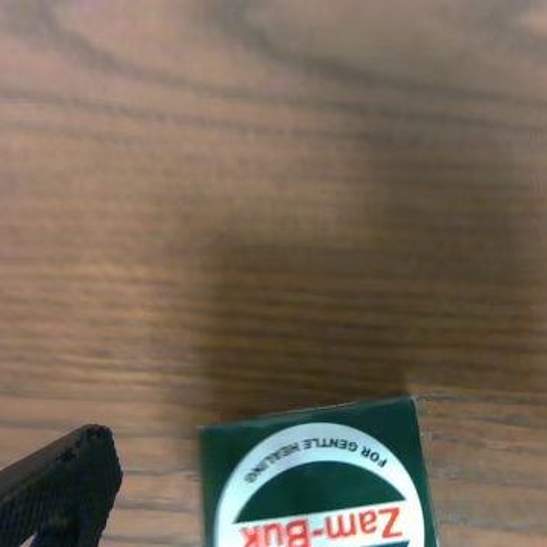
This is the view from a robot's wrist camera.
how much the gripper must go left-right, up-down and front-back for touching the green Zam-Buk box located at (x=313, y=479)? (in cm) Roughly is fine. Format: JSON Use signs: + is right and up and forward.
Answer:
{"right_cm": -1, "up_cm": -4, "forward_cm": 2}
